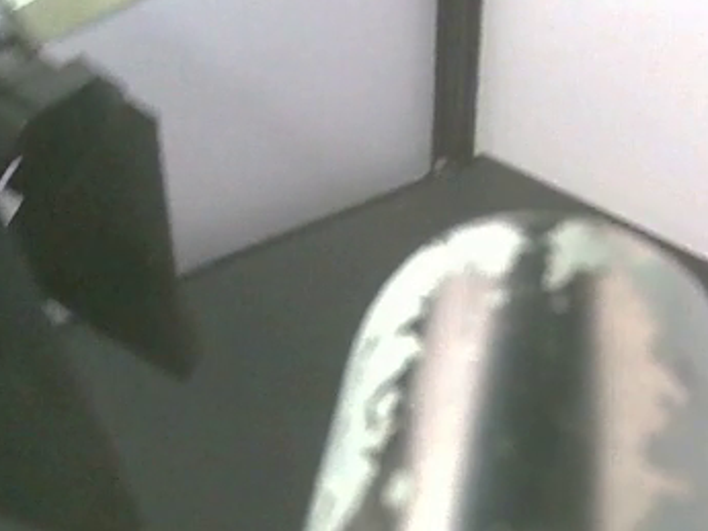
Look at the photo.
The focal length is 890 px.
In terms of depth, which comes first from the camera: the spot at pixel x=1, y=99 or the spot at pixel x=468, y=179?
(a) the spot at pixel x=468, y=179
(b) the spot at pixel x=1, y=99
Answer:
(b)
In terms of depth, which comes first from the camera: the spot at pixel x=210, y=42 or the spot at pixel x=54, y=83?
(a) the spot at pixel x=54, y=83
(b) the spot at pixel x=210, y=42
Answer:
(a)
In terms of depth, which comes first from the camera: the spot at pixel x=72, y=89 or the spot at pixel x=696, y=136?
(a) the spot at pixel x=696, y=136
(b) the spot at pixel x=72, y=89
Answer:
(b)
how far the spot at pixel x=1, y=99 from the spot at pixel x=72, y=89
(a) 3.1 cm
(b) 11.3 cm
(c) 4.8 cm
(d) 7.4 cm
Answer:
(a)
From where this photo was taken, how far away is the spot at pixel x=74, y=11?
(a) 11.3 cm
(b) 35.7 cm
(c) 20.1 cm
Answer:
(c)
